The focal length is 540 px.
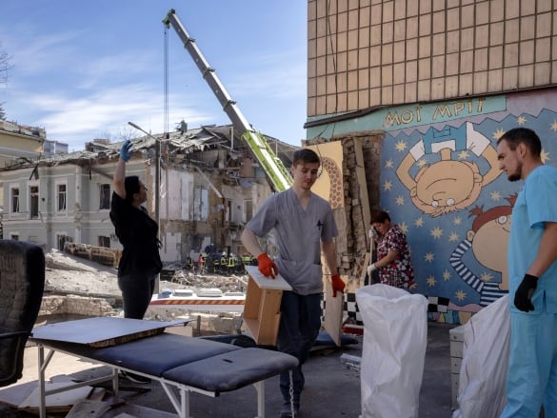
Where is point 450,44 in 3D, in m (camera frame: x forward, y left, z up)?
(6.78, -2.18, 2.08)

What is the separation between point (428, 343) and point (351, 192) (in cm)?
234

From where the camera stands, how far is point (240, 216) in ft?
106

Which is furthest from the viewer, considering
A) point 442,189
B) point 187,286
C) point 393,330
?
point 187,286

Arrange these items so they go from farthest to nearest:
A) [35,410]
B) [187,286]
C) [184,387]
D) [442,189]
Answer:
[187,286] > [442,189] > [35,410] > [184,387]

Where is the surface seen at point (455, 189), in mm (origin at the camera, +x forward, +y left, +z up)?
(6588, -2171, 245)

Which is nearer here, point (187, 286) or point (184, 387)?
point (184, 387)

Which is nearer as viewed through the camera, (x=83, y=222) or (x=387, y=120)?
(x=387, y=120)

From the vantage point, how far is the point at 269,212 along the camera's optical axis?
373 cm

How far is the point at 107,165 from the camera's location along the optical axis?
99.5 ft

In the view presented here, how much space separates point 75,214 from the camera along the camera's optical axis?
3106 cm

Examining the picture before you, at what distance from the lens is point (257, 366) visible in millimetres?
2760

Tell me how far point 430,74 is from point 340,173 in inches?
68.0

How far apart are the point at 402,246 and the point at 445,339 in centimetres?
111

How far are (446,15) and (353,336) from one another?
418cm

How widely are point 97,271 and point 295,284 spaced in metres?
21.6

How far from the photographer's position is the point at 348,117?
24.7 ft

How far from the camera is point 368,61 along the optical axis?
749 cm

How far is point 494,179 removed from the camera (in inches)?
249

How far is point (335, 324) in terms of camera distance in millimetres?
5537

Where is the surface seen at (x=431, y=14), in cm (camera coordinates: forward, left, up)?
(693, -198, 251)

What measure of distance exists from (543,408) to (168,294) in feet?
34.3

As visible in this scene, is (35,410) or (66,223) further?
(66,223)
